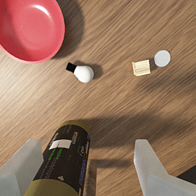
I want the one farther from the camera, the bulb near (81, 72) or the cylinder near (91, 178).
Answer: The cylinder
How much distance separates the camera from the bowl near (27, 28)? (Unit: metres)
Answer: 0.177 m
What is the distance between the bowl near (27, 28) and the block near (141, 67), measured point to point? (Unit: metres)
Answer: 0.154 m
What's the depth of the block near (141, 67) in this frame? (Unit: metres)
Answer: 0.174 m
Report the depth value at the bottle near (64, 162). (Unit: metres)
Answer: 0.134 m
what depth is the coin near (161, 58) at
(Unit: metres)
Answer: 0.184 m
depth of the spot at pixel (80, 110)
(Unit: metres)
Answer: 0.213 m
